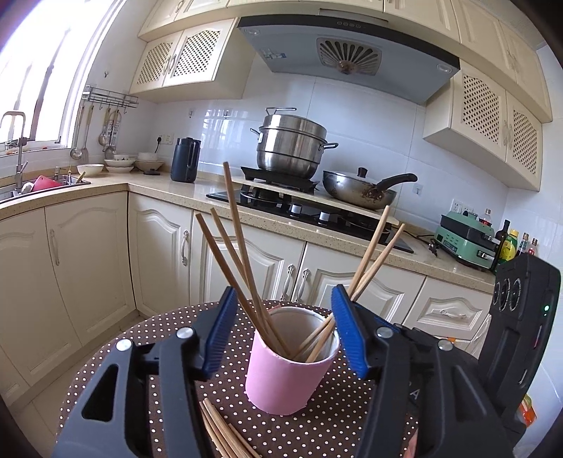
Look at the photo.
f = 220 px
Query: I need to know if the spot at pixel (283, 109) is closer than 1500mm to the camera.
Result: Yes.
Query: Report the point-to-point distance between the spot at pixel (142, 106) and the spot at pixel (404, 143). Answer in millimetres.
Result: About 1730mm.
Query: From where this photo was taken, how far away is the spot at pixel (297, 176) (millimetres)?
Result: About 832mm.
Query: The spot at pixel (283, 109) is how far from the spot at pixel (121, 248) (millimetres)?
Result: About 983mm.
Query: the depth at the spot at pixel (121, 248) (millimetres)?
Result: About 816mm.
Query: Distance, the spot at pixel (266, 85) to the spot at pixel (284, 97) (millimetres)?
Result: About 143mm.
